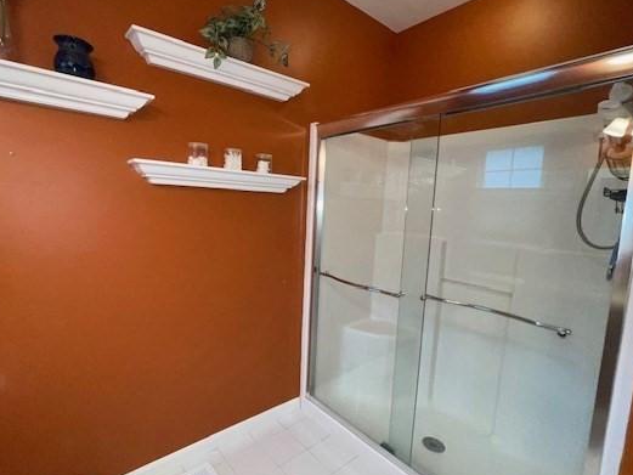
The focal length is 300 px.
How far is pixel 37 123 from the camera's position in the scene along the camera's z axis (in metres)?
0.88

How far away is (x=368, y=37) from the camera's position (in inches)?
74.2

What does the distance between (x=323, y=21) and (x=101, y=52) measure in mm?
1161

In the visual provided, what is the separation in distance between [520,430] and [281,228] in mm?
1598

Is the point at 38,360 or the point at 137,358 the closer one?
the point at 38,360

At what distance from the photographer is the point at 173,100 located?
3.80 feet

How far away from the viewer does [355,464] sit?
4.81 ft

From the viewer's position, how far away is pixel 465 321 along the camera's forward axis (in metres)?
1.82

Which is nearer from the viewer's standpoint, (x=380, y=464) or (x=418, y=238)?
(x=380, y=464)

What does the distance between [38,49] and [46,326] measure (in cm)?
92

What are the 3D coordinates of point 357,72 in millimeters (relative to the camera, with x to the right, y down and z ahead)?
(241, -1020, 1863)

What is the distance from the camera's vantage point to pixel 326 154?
1.69 m

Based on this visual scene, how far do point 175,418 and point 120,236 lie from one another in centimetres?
89

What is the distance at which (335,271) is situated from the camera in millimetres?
1931

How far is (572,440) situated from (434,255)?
1.01 meters

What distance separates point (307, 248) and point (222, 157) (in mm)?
699

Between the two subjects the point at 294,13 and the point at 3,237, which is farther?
the point at 294,13

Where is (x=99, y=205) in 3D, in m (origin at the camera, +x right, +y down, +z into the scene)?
(-0.81, -0.12, 1.02)

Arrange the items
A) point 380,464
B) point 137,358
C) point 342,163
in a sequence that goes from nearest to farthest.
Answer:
1. point 137,358
2. point 380,464
3. point 342,163

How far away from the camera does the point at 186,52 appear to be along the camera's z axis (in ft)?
3.53

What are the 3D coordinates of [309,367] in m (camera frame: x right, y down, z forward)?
(-0.06, 0.80, 1.81)

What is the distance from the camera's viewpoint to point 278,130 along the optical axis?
1.52m

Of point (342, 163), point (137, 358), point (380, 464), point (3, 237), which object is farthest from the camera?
point (342, 163)
